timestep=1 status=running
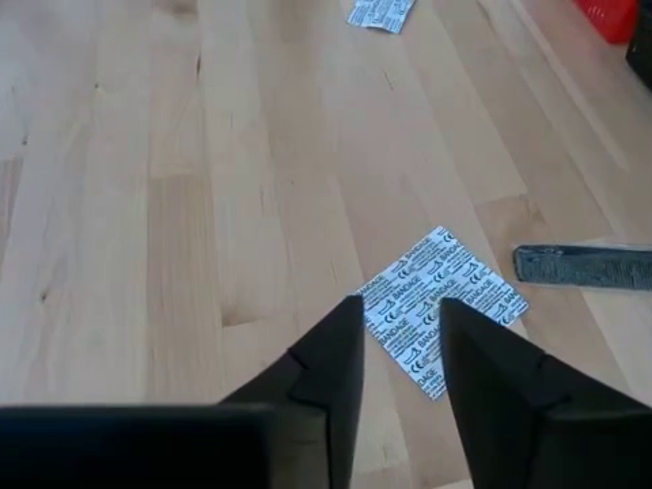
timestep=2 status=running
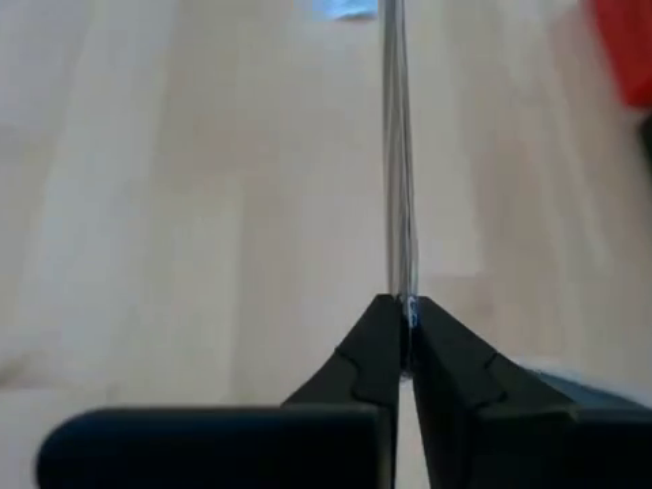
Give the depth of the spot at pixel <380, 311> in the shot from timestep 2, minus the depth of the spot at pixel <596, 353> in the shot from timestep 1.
-0.167 m
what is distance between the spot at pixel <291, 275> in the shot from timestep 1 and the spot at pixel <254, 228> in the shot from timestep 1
0.046 m
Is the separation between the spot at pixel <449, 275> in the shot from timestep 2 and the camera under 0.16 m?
no
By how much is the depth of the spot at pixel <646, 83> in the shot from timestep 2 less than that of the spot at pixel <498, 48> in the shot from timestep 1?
0.097 m
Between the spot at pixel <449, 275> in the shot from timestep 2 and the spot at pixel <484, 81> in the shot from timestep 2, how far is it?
0.157 m
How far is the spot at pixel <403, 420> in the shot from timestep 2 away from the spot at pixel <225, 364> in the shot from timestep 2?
0.090 m
